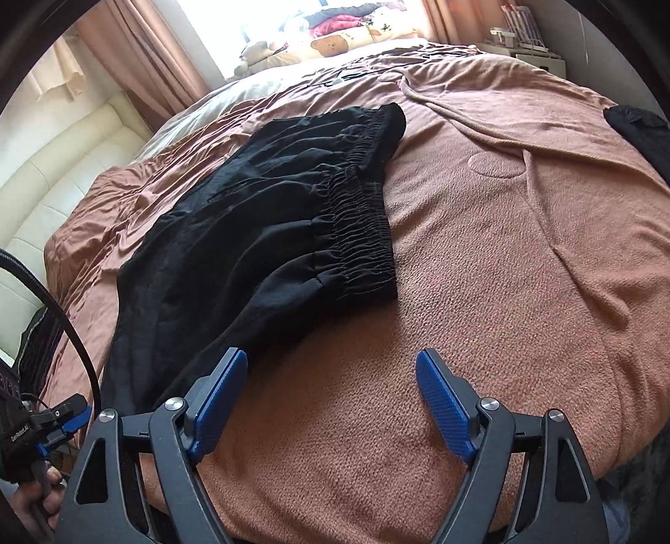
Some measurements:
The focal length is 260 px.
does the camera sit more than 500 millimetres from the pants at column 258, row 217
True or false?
False
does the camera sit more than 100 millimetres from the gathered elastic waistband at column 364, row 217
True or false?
True
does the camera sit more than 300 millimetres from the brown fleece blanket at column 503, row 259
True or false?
False
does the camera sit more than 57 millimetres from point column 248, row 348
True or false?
True
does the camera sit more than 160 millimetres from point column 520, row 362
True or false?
False
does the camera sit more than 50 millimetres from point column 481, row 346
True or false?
True
